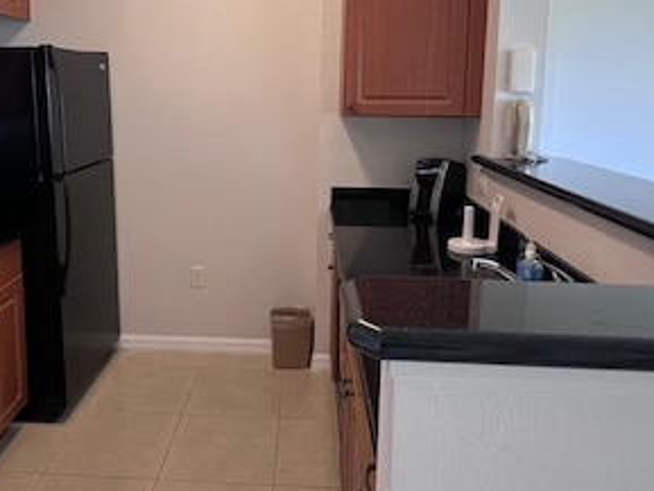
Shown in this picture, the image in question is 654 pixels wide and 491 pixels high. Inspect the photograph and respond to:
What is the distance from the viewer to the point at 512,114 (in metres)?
2.32

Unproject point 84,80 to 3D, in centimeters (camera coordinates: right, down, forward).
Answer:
(-114, -78, 254)

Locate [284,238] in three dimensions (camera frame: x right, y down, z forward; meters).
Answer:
(-0.25, -0.06, 3.18)

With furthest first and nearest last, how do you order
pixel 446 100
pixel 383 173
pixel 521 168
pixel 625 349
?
pixel 383 173 > pixel 446 100 > pixel 521 168 > pixel 625 349

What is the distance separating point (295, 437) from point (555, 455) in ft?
6.39

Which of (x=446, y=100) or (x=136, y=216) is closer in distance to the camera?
(x=446, y=100)

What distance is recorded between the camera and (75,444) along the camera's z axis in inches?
97.4

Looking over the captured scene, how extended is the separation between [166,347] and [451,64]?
2119mm

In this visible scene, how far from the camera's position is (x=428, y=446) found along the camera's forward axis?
0.78 m

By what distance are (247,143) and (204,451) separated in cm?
147

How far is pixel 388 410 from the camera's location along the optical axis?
76 cm

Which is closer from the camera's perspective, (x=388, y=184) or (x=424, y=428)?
(x=424, y=428)

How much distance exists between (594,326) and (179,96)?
2591 millimetres

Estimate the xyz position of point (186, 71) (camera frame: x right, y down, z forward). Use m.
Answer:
(-0.74, -0.92, 2.90)

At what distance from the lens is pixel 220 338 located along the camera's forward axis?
331 centimetres

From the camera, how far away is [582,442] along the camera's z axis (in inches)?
31.0

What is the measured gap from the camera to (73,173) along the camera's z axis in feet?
8.19

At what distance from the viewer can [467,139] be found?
2.82 meters

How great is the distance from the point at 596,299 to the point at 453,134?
2.15m

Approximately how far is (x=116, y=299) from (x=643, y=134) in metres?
2.84

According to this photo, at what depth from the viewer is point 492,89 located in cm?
237

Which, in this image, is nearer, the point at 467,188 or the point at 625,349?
the point at 625,349

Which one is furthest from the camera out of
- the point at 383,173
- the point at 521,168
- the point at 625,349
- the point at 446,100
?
the point at 383,173
